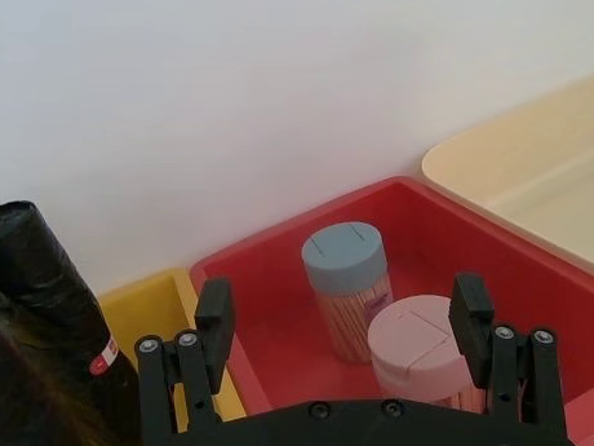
[request] Determine the distance from the spot at (366, 444) to the pink jar at (424, 339). Tell me briefly.
[reply] 5.1 inches or so.
[request] Is the pink jar at (424, 339) or the spot at (288, 115) the nearer one? Tell me briefly.
[reply] The pink jar at (424, 339) is closer to the camera.
[request] How far from the camera would you say the spot at (295, 159) is? Tell me briefly.
[reply] Approximately 15.1 inches.
[request] How far does the camera sit from the spot at (366, 444)? Tell me briefly.
[reply] 4.0 inches.
[request] Determine the distance from the spot at (295, 159) to the spot at (500, 261). Tell me briefly.
[reply] Looks like 6.5 inches.
[request] What's the as-the-crow-flies distance from the spot at (502, 349) to the spot at (159, 193)? Tell me briefly.
[reply] Somewhere around 10.7 inches.
[request] the camera and the spot at (159, 193) less than 6 inches apart? Yes or no?
[reply] no
[request] In this image, which is closer: the spot at (502, 349) or the spot at (150, 53)? Tell me briefly.
[reply] Pretty sure it's the spot at (502, 349).
